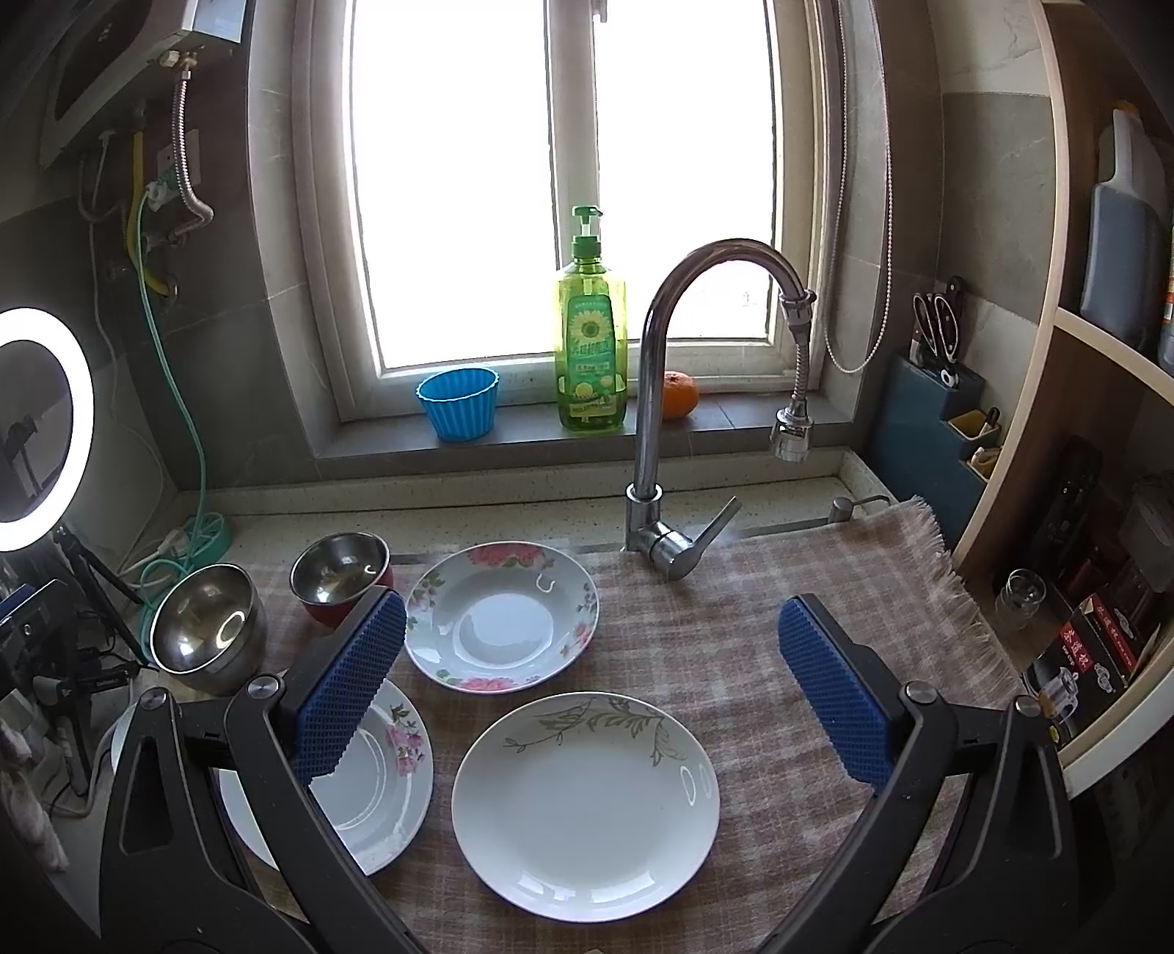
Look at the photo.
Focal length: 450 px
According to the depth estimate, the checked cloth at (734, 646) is 372 mm from the camera.
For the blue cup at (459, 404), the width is 99 mm.
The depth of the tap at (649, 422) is 402 mm.
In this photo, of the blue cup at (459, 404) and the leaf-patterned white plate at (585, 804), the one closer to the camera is the leaf-patterned white plate.
